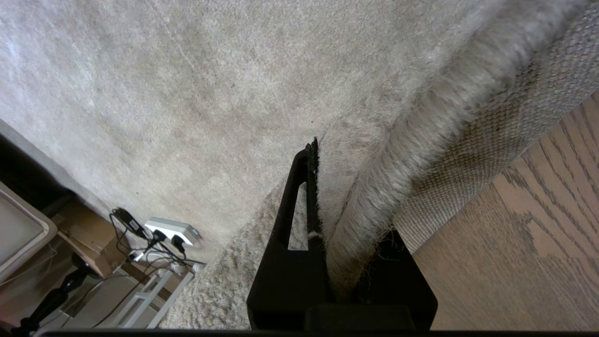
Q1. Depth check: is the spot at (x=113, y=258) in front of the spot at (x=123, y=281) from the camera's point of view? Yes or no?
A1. yes

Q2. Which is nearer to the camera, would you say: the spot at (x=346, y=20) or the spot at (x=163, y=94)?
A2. spot at (x=346, y=20)

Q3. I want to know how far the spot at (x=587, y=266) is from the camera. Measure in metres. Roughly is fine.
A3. 0.31

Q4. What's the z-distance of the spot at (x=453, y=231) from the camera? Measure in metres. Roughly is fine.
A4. 0.37

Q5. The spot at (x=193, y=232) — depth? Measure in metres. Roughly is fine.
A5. 0.79

